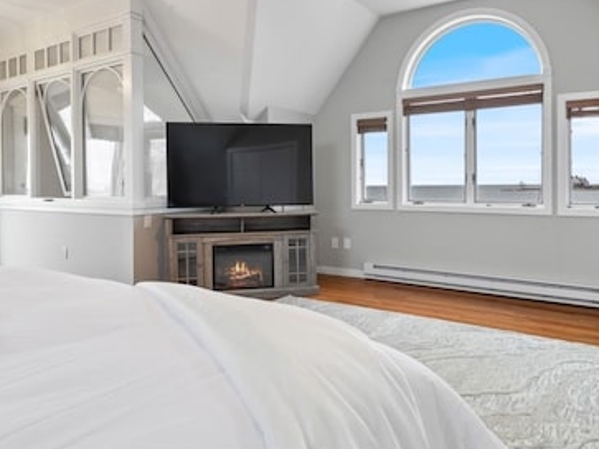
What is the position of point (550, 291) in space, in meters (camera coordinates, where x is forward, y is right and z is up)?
(4.30, 2.20, -0.57)

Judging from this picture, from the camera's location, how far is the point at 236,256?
15.5 feet

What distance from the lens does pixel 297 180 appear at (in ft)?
15.9

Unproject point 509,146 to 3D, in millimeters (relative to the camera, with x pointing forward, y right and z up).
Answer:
(4513, 1989, 756)

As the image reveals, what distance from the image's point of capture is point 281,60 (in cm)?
468

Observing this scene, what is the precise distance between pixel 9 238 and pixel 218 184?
2.73m

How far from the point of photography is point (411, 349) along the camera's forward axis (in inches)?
124

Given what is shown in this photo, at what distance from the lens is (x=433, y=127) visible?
4.92 metres

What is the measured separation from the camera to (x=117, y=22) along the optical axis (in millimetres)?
4388

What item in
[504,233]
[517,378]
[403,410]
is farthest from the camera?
[504,233]

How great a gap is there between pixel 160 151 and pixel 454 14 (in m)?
3.22

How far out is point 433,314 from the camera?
3.99 meters

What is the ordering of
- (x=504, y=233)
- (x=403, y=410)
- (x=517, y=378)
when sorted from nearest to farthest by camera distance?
(x=403, y=410) → (x=517, y=378) → (x=504, y=233)

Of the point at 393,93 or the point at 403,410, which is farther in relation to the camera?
the point at 393,93

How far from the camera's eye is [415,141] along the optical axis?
5052mm

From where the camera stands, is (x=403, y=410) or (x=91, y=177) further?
(x=91, y=177)

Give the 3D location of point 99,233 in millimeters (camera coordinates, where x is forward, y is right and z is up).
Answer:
(4719, -1933, -69)

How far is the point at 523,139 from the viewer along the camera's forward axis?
4437 millimetres

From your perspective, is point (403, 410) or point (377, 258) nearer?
point (403, 410)

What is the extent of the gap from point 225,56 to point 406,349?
3068 millimetres

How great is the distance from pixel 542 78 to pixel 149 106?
3675 millimetres

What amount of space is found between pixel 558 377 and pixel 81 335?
254 centimetres

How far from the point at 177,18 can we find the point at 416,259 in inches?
132
